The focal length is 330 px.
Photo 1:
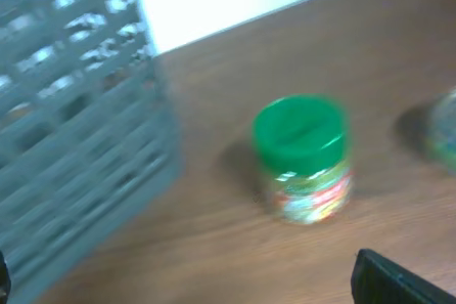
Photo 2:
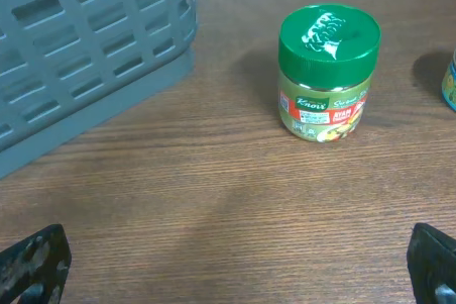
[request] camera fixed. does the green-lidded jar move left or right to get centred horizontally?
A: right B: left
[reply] B
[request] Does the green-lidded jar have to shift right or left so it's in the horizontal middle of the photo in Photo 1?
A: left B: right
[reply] A
